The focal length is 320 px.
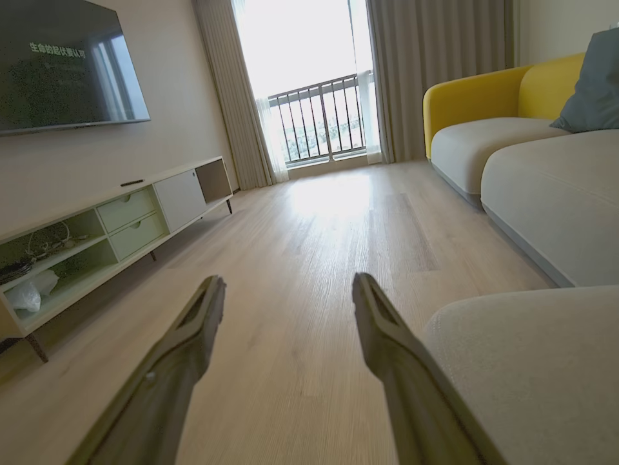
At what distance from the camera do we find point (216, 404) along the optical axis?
0.817m

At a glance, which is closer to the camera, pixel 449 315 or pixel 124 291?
pixel 449 315

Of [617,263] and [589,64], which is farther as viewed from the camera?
[589,64]

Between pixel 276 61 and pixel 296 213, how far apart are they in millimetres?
2063

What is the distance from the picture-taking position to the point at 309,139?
145.00 inches

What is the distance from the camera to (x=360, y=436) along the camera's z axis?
0.679 metres

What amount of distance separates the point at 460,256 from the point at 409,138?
91.83 inches

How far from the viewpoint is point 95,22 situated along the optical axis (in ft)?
5.958

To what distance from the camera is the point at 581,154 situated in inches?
39.38

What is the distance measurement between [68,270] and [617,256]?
1991 millimetres

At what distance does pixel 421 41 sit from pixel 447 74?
0.401 meters

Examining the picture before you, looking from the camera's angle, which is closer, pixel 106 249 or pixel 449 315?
pixel 449 315

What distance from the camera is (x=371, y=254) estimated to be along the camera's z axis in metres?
1.462

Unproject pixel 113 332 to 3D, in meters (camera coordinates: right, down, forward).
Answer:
(-0.812, 0.414, 1.259)

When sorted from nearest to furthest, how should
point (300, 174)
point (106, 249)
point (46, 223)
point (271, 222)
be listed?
point (46, 223)
point (106, 249)
point (271, 222)
point (300, 174)

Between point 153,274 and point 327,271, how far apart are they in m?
1.029

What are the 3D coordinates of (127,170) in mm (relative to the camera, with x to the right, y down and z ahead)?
(-1216, -416, 2049)

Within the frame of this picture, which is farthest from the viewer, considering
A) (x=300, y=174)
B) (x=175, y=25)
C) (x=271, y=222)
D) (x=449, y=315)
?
(x=300, y=174)

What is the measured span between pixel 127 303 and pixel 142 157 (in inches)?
45.95

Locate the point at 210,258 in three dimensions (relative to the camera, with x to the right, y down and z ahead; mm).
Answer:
(-581, 151, 1837)

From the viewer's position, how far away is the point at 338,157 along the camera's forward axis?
3619mm

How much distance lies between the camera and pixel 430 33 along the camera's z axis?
3.018 m

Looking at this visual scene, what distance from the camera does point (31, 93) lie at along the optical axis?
139.7 cm
